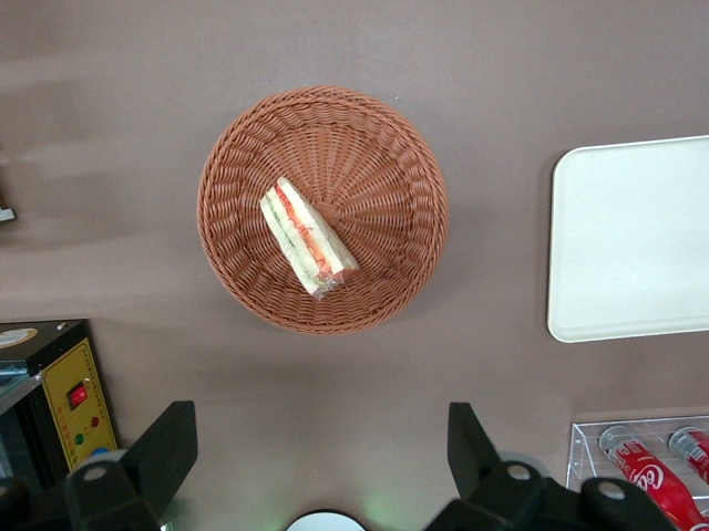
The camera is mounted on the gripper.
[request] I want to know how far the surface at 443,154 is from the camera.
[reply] approx. 53.4 centimeters
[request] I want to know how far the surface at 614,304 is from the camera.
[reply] approx. 59.2 centimeters
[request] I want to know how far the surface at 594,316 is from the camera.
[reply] approx. 59.8 centimeters
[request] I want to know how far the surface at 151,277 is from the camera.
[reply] approx. 58.1 centimeters
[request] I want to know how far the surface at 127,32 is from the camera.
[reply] approx. 49.3 centimeters
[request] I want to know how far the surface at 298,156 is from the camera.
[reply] approx. 52.1 centimeters
